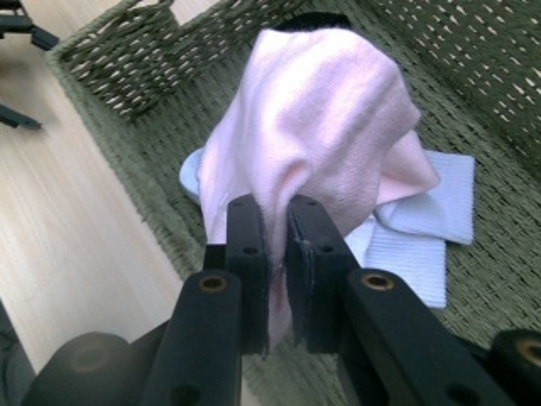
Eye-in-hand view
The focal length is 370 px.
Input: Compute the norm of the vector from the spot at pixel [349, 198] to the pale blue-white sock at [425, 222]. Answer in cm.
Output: 15.5 cm.
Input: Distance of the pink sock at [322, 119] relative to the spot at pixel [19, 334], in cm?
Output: 32.9 cm.
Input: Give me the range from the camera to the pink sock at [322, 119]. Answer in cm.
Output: 12.7 cm.
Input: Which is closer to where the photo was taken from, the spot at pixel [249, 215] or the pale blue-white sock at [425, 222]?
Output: The spot at pixel [249, 215].
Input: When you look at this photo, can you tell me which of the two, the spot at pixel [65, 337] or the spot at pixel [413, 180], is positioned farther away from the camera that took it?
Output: The spot at pixel [65, 337].
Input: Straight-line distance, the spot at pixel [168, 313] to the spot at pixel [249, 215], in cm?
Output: 23.4 cm.
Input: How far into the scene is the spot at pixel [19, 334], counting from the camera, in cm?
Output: 30.3 cm.
